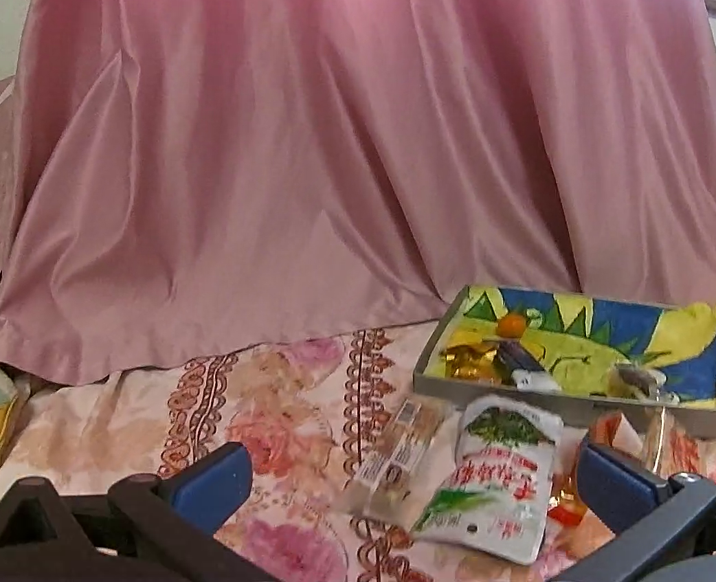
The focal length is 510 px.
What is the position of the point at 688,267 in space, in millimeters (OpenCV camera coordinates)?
(484, -42, 639)

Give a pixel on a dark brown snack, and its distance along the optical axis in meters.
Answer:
(638, 380), 0.458 meters

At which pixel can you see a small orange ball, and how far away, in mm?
(510, 325), 601 mm

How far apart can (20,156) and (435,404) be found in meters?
0.562

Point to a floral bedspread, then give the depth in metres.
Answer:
[288,397], 0.492 metres

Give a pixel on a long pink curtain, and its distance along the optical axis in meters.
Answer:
(357, 108), 0.631 meters

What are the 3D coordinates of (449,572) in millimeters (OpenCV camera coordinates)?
(56, 185, 294)

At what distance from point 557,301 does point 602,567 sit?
630 mm

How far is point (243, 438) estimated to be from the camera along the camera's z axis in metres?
0.435

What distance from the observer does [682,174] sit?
2.070 feet

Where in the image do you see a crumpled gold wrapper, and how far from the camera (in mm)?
(466,359), 534 mm

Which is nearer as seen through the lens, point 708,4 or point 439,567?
point 439,567

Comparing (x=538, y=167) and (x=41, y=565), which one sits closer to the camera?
(x=41, y=565)

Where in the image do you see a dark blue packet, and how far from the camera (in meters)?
[517,359], 0.507 meters

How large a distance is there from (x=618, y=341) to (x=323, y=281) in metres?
0.401

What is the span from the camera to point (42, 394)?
47.1 cm

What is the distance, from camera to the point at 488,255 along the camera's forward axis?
0.726m

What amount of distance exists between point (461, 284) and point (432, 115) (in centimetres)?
24.7

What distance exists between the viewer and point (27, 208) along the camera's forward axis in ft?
1.774

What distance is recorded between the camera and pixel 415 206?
0.683 meters

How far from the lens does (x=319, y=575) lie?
0.294 metres

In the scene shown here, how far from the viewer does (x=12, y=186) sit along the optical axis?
1.702ft
